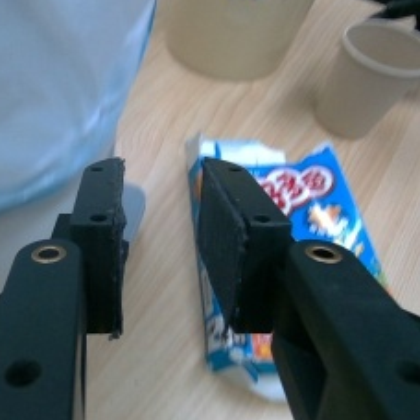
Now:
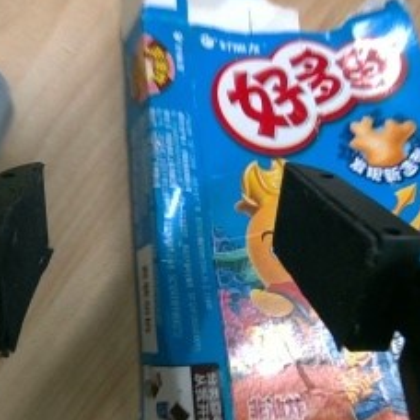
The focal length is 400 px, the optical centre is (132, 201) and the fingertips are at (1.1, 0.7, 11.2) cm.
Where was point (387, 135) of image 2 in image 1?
[327, 212]
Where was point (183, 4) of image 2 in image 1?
[218, 153]
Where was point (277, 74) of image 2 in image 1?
[269, 185]
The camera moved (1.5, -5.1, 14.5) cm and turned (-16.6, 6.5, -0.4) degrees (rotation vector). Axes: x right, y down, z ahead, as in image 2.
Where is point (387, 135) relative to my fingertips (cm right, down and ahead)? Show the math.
Same point in image 1: (327, 212)
Lens distortion: small
With the camera's turn undone = (327, 212) rotated by (16.6, -6.5, 0.4) degrees = (279, 97)
Shift in x = 279 - 387 = -108 px
Pixels from centre = 279 - 132 = 147 px
Depth = (focal length · move right - pixels from centre · move ahead) / shift = (400 · 1.5 - 147 · 14.5) / (-108) = (600 - 2131.5) / (-108) = -1531.5 / (-108) = 14.2 cm
Right of the camera = (x - centre x) · depth / focal length = (387 - 132) · 14.2 / 400 = 9.1 cm
Down from the camera = (y - centre y) · depth / focal length = (135 - 201) · 14.2 / 400 = -2.3 cm
From the fingertips = (right, down, depth) - fingertips = (9.1, -2.3, 14.2) - (1.1, 0.7, 11.2) = (8.0, -3.0, 3.0) cm
Between the fingers? no
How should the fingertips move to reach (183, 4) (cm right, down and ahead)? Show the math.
Same point in image 1: (218, 153)
Lens distortion: small, but there's too little parallax to triangulate reliably
Estimated depth ≈ 15.6 cm
Right of the camera = (x - centre x) · depth / focal length = (183 - 132) · 15.6 / 400 = 2.0 cm
Down from the camera = (y - centre y) · depth / focal length = (4 - 201) · 15.6 / 400 = -7.7 cm
From the fingertips = (right, down, depth) - fingertips = (2.0, -7.7, 15.6) - (1.1, 0.7, 11.2) = (0.9, -8.4, 4.4) cm
Between the fingers? no
